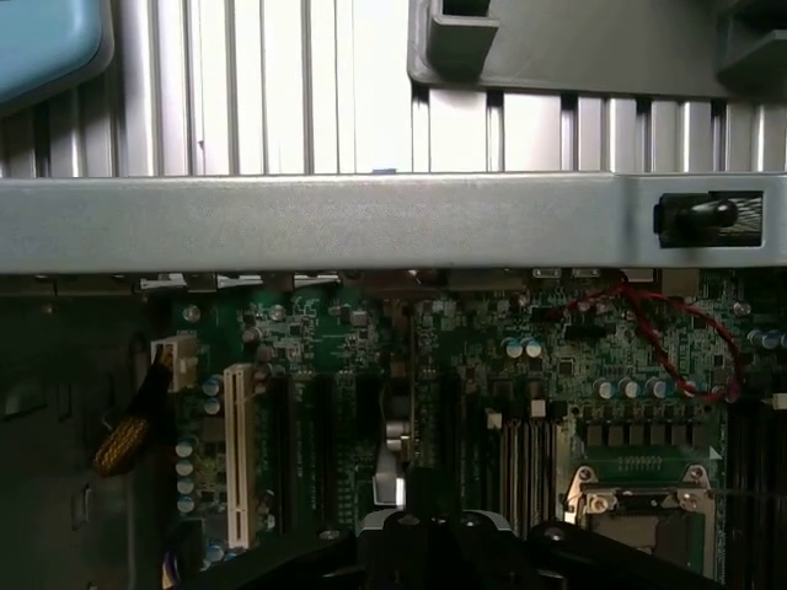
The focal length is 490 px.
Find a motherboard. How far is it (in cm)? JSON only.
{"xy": [531, 392], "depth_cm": 23.4}
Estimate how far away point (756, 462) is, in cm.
23.7
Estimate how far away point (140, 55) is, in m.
0.25
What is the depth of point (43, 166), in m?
0.25
